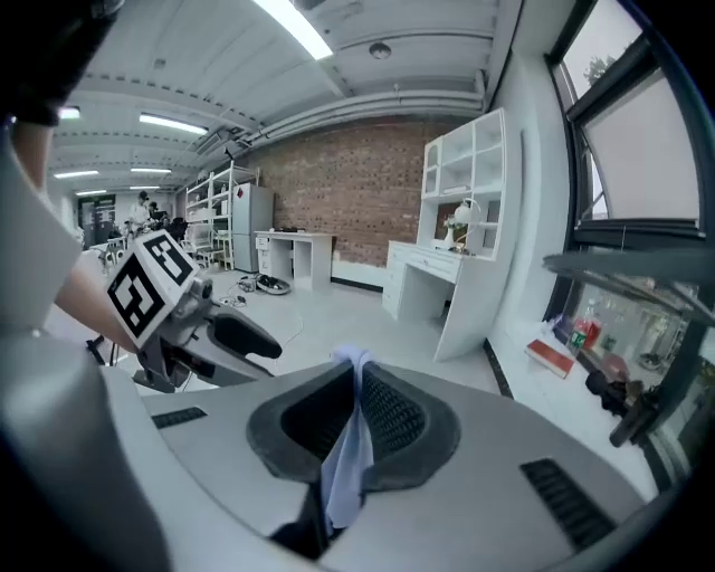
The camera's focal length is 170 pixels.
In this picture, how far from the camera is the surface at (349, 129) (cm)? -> 203.5 cm
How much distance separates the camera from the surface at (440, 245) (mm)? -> 1626 mm
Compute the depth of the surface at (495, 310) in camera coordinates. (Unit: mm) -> 1118 mm
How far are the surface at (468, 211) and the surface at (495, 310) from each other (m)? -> 0.786 m
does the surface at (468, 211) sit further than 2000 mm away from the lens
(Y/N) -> N
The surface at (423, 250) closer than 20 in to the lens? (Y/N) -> N
